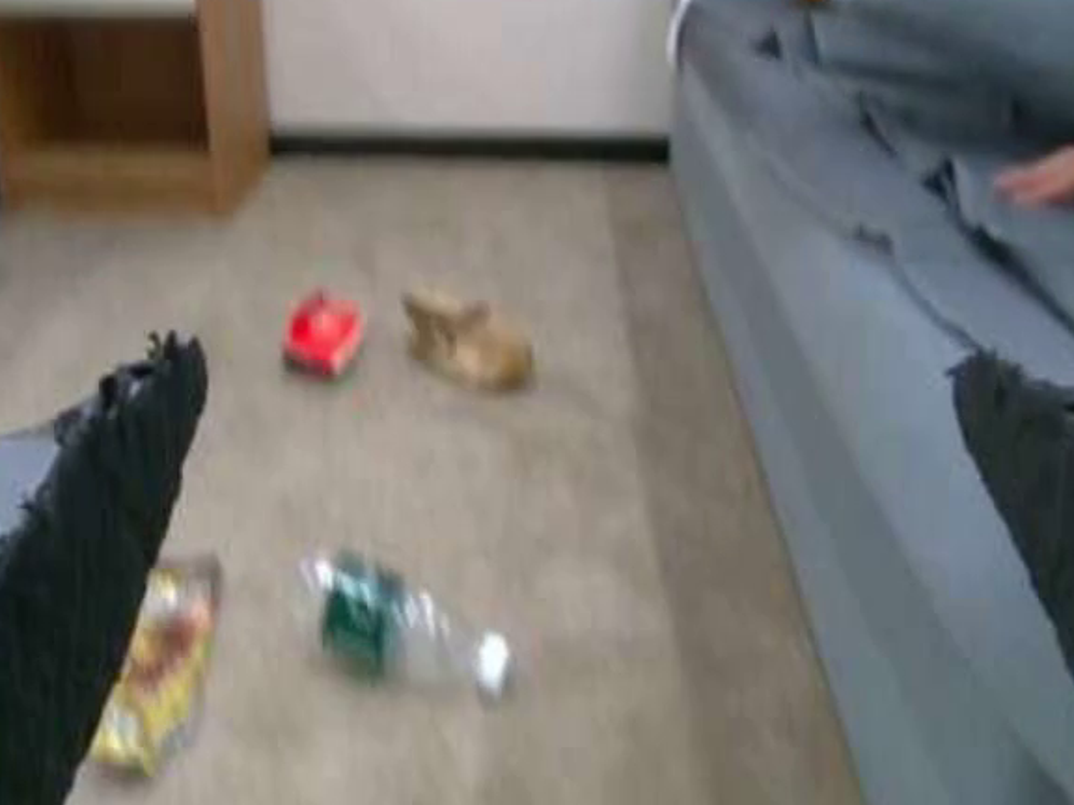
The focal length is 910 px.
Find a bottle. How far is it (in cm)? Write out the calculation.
Position in the image: (386, 628)
Endpoints: (308, 588), (506, 687)
Size in the image = √((506 - 308)² + (687 - 588)²) = 221 px
Physical size ≈ 17.0 cm
Depth = focal length × physical size / size in the image = 910 × 17.0 / 221 = 70.0 cm
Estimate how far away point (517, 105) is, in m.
1.82
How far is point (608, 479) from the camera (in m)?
0.98
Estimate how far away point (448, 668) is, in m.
0.75
